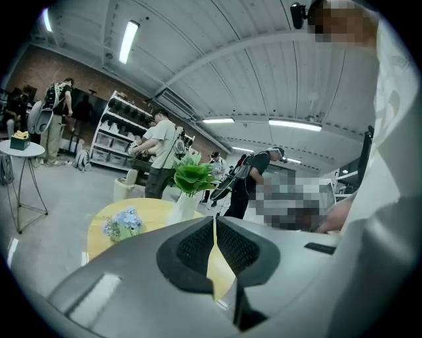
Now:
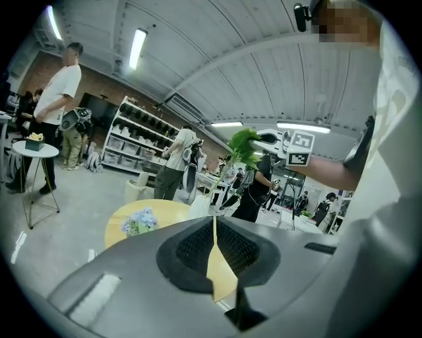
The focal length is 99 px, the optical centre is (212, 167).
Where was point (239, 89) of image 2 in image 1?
[232, 85]
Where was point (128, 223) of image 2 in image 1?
[109, 225]
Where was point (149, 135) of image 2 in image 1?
[138, 131]
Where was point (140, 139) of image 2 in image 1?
[129, 136]
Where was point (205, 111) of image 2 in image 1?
[196, 107]
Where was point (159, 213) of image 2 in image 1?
[146, 213]
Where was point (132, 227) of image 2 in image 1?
[114, 229]
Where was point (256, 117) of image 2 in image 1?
[247, 114]
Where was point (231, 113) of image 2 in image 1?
[223, 110]
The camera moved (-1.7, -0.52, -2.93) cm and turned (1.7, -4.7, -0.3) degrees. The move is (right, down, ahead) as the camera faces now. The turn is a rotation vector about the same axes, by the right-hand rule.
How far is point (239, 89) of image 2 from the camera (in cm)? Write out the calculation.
In image 1: (232, 85)
Lens distortion: too large to triangulate
Depth ~ 186.5 cm
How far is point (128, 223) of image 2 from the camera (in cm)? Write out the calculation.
In image 1: (109, 225)
Lens distortion: too large to triangulate
Depth ~ 22.6 cm
